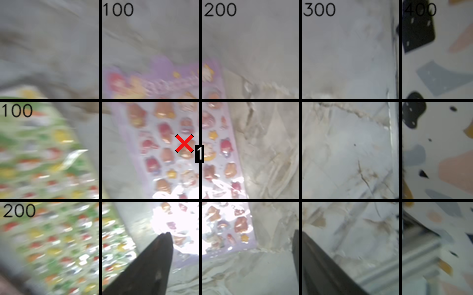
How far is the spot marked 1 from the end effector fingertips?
About 0.09 meters
